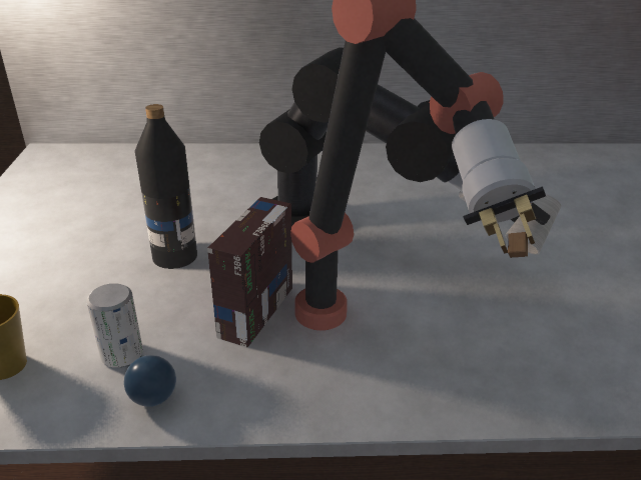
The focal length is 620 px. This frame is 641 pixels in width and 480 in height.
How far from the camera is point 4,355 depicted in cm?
92.5

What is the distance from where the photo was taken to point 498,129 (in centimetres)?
77.2

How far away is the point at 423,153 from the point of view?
102.1 centimetres

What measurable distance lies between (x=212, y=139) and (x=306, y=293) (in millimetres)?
782

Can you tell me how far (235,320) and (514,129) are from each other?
106.7 cm

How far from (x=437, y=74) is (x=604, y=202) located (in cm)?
84.6

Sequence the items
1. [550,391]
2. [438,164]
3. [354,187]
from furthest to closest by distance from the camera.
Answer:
[354,187]
[438,164]
[550,391]

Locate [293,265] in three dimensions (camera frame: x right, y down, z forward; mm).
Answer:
(-52, 50, 1214)

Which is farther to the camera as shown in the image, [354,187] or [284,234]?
[354,187]

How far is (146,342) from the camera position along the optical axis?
1024mm

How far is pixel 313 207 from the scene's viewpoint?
0.94 metres

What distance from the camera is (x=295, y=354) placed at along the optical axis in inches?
39.53

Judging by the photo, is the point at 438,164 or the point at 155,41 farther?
the point at 155,41

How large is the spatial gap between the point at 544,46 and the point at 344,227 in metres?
0.93

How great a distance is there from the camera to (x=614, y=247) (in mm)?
1283

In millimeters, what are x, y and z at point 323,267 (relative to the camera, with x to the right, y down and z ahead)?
(4, 45, 1001)

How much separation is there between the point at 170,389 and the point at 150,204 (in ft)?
1.24

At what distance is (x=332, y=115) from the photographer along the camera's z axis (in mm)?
837

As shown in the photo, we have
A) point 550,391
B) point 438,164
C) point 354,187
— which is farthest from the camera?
point 354,187

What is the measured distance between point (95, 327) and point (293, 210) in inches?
19.63

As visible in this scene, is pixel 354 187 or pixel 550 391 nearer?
pixel 550 391

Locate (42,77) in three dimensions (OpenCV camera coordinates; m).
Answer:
(-0.707, -0.414, 1.580)

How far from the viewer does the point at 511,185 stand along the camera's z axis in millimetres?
718
